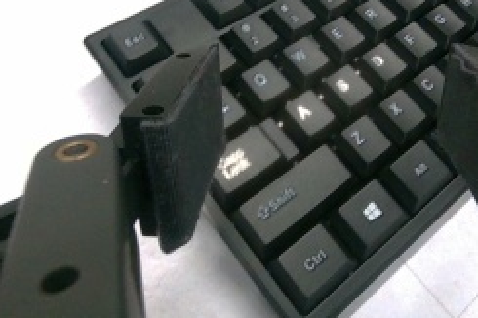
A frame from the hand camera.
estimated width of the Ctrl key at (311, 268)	0.8 in
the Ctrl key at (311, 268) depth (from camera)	4.8 in
